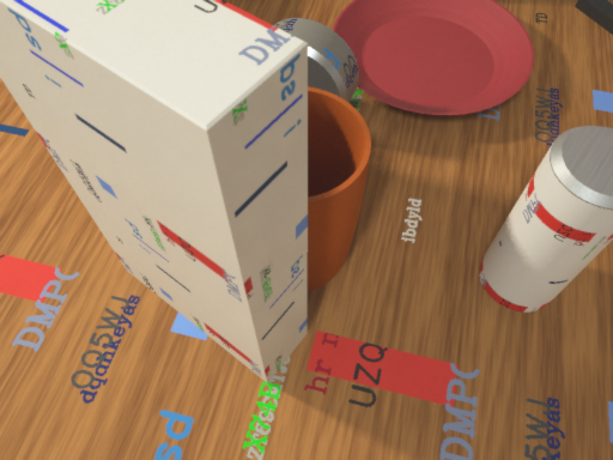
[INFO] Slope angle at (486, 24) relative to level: 34°
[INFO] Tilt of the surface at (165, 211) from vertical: 0°
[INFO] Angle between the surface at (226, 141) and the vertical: 0°
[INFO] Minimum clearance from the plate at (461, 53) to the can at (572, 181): 4.4 inches
